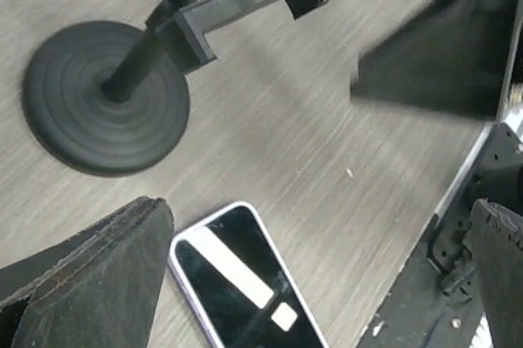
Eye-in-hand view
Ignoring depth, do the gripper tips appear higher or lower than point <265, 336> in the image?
higher
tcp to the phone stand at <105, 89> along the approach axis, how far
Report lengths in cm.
18.5 cm
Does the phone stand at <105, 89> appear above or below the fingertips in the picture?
above
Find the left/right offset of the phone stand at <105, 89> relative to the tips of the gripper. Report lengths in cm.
left 14.7 cm
